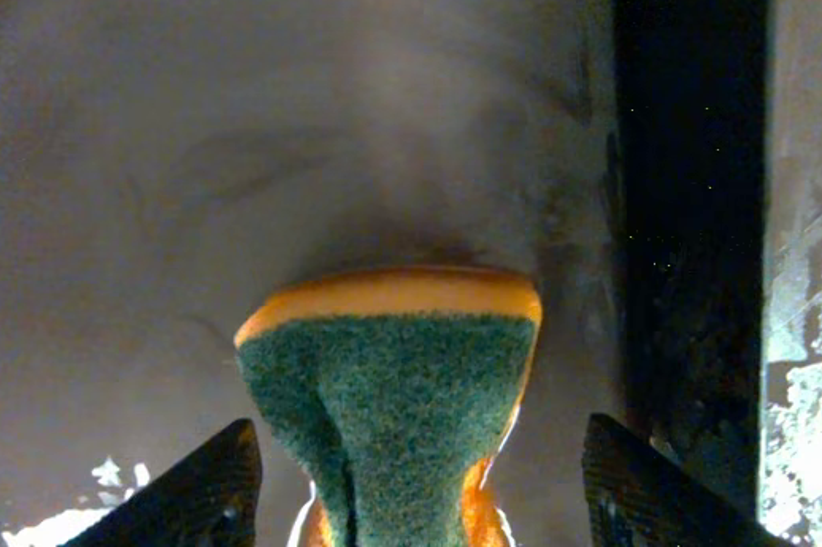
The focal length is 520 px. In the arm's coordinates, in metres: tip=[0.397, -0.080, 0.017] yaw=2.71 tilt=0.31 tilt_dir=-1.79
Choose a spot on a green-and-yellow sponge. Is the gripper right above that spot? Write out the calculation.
Green-and-yellow sponge: at (391, 390)
Spot straight below the gripper: (422, 437)
Gap right in the picture ≈ -0.006 m
Gap up in the picture ≈ 0.010 m
Picture right, in the arm's axes = (cos(yaw), sin(yaw)) = (cos(2.71), sin(2.71)) = (-0.908, 0.418)
Picture up, in the arm's axes = (-sin(yaw), cos(yaw)) = (-0.418, -0.908)
Move = gap right × picture right + gap up × picture up = -0.006 × (-0.908, 0.418) + 0.010 × (-0.418, -0.908) = (0.001, -0.012) m
Goal = tip + move = (0.397, -0.080) + (0.001, -0.012) = (0.398, -0.092) m
Length of the move = √(0.001² + (-0.012)²) = 0.012 m
Lined up (within 0.02 m)? 0.012 < 0.02, so yes
